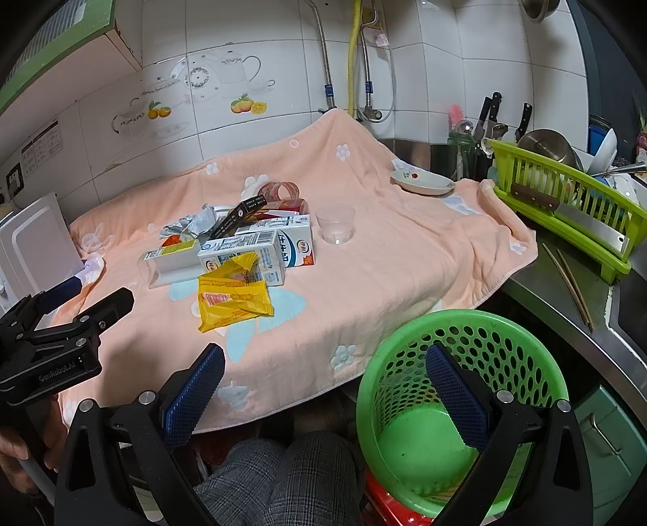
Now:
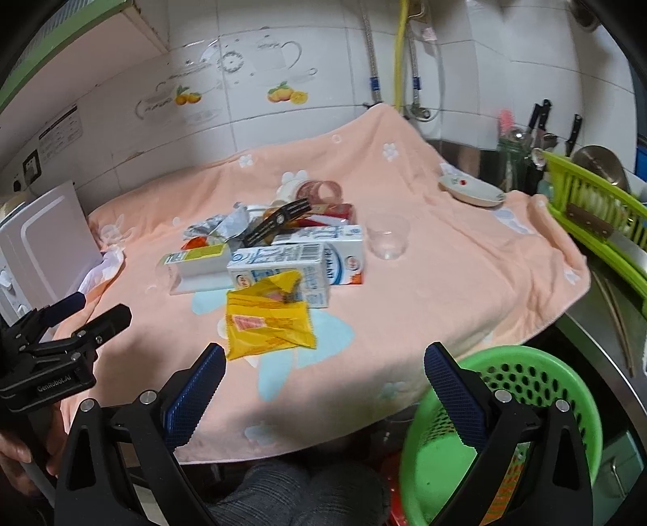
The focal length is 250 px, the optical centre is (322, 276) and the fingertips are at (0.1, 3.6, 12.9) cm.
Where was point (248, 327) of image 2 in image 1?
[216, 302]
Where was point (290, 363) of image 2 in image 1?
[252, 330]
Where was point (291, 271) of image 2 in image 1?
[250, 253]
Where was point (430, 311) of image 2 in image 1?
[374, 282]
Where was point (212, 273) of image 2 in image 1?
[185, 267]
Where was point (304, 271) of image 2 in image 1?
[260, 252]
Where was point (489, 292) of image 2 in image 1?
[431, 263]
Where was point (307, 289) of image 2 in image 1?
[264, 268]
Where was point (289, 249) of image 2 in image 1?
[248, 237]
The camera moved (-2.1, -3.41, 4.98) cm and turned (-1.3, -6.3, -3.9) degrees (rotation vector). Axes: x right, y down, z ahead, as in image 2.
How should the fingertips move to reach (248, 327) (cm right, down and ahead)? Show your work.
Match in image 1: (216, 302)
Lens distortion: small
Corrected for the turn = (216, 302) rotated by (1.3, 6.3, 3.9) degrees = (246, 289)
Shift in y = 289 - 327 = -38 px
Pixels from centre = 289 - 276 = 13 px
Depth = (focal length * move down - pixels from centre * move ahead) / shift = (250 * (-3.41) - 13 * 4.98) / (-38) = (-852.5 - 64.74) / (-38) = -917.24 / (-38) = 24.1 cm
Right of the camera: about -7.6 cm
Down from the camera: about 5.2 cm
From the fingertips = (right, down, depth) - fingertips = (-7.6, 5.2, 24.1) - (0.1, 3.6, 12.9) = (-7.7, 1.6, 11.2) cm
If I closed now, would that point be between the fingertips? no
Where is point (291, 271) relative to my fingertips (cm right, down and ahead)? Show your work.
Match in image 1: (250, 253)
Lens distortion: small
Corrected for the turn = (250, 253) rotated by (1.3, 6.3, 3.9) degrees = (281, 244)
Shift in y = 244 - 271 = -27 px
Pixels from centre = 244 - 276 = -32 px
Depth = (focal length * move down - pixels from centre * move ahead) / shift = (250 * (-3.41) - (-32) * 4.98) / (-27) = (-852.5 - (-159.36)) / (-27) = -693.14 / (-27) = 25.7 cm
Right of the camera = (x - centre x) * depth / focal length = (291 - 322) * 25.7 / 250 = -3.2 cm
Down from the camera = (y - centre y) * depth / focal length = (271 - 276) * 25.7 / 250 = -0.5 cm
From the fingertips = (right, down, depth) - fingertips = (-3.2, -0.5, 25.7) - (0.1, 3.6, 12.9) = (-3.3, -4.1, 12.8) cm
If I closed now, would that point be between the fingertips? no
